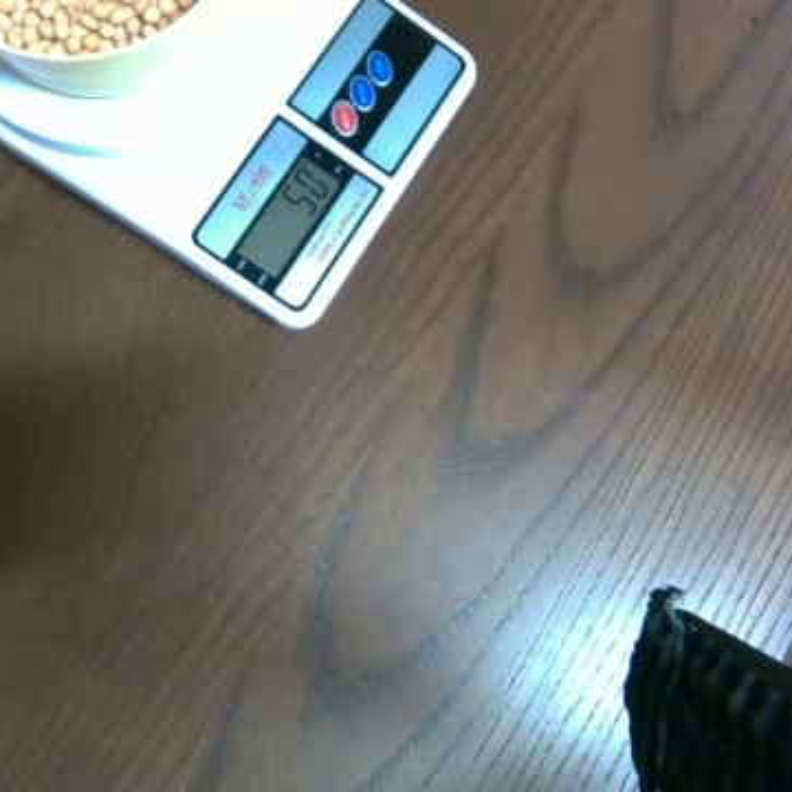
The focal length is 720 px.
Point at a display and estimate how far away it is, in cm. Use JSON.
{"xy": [293, 212], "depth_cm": 30.1}
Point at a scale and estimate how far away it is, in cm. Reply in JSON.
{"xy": [249, 161], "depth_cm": 30.1}
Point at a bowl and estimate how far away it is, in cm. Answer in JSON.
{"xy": [100, 75], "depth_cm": 26.2}
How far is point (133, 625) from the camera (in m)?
0.288
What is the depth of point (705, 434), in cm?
31.3
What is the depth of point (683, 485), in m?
0.309
